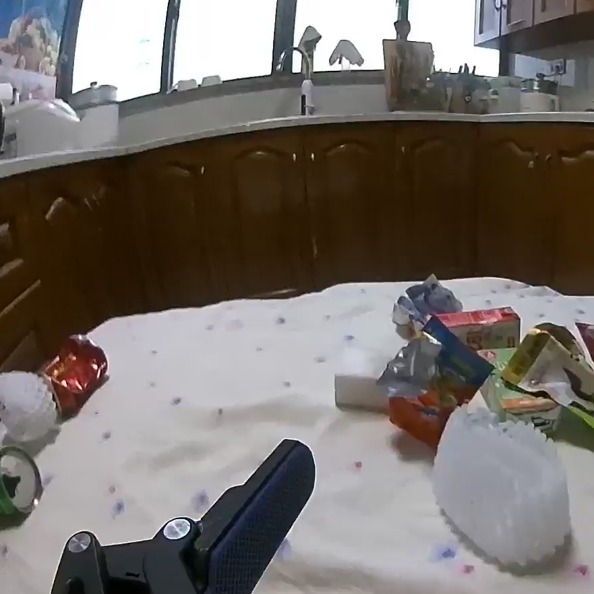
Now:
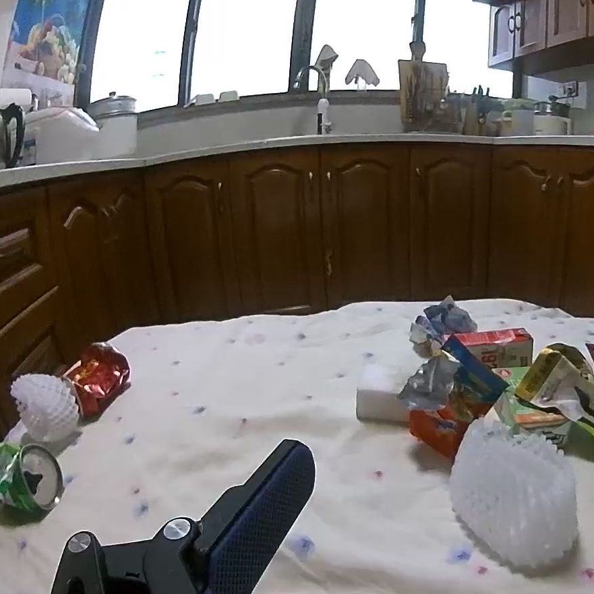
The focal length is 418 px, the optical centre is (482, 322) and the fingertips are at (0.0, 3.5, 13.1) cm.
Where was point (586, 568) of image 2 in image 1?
[580, 565]
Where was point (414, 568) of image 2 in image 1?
[396, 568]
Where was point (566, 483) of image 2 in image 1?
[555, 476]
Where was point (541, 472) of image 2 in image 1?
[528, 465]
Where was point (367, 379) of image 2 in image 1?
[346, 364]
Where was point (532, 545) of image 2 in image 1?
[521, 543]
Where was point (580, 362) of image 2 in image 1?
[570, 343]
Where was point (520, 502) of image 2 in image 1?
[507, 498]
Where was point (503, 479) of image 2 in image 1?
[488, 472]
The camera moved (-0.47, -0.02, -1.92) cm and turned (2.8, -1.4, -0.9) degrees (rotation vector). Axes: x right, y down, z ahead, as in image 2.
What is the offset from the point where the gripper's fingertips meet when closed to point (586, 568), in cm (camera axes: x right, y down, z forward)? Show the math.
In image 1: (580, 565)
Lens distortion: too large to triangulate
Estimated depth ≈ 20.9 cm
Right of the camera ≈ 6.1 cm
Down from the camera ≈ 14.5 cm
Offset = (right, down, depth) - fingertips = (6.1, 14.5, 20.9) - (0.0, 3.5, 13.1) = (6.1, 11.0, 7.8) cm
If I closed now, would that point be between the fingertips? no
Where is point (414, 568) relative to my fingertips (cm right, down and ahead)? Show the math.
In image 1: (396, 568)
Lens distortion: large, but it has little effect on this depth
Without the rotation = (396, 568) rotated by (-2.8, 1.4, 0.9) degrees = (400, 594)
Parallax in y = 594 - 568 = 26 px
Pixels from centre = 594 - 322 = 272 px
Depth = (focal length × move down - pixels from centre × move ahead) / parallax = (418 × (-0.02) - 272 × (-1.92)) / 26 = (-8.36 - (-522.24)) / 26 = 513.88 / 26 = 19.8 cm
Right of the camera ≈ -3.8 cm
Down from the camera ≈ 13.5 cm
Offset = (right, down, depth) - fingertips = (-3.8, 13.5, 19.8) - (0.0, 3.5, 13.1) = (-3.8, 10.0, 6.7) cm
If I closed now, would that point be between the fingertips? no
